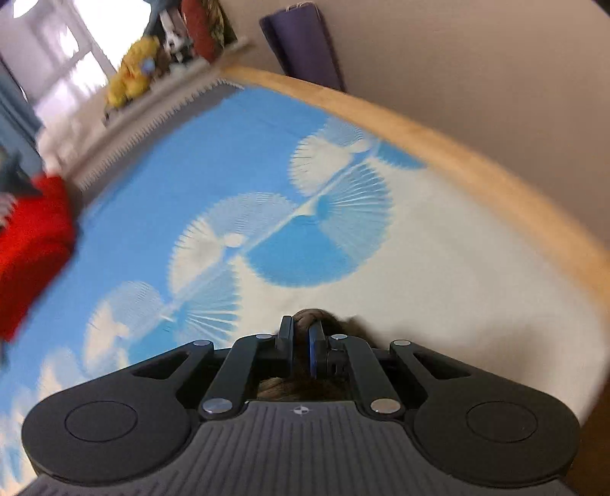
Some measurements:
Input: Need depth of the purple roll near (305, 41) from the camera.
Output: 814 mm
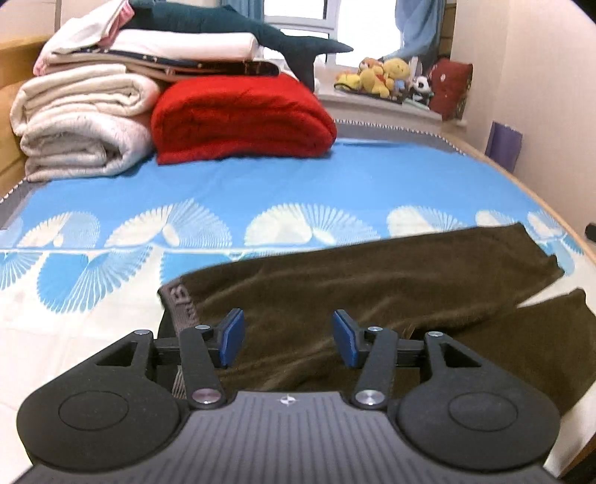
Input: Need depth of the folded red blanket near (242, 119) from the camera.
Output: 725 mm
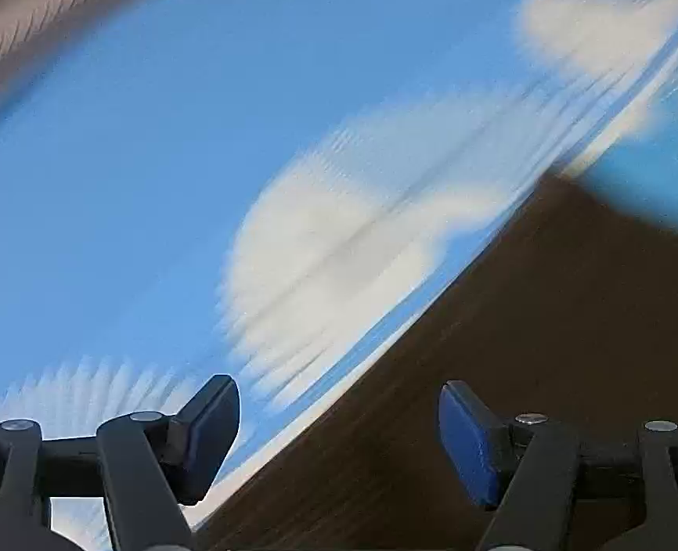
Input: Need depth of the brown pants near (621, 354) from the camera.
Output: 232 mm
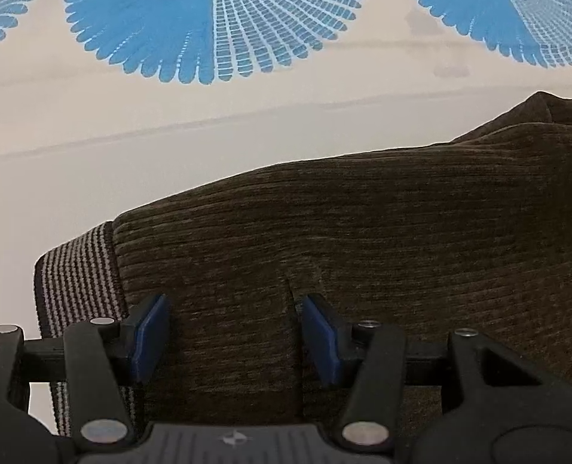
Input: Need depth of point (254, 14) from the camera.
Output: 327 mm
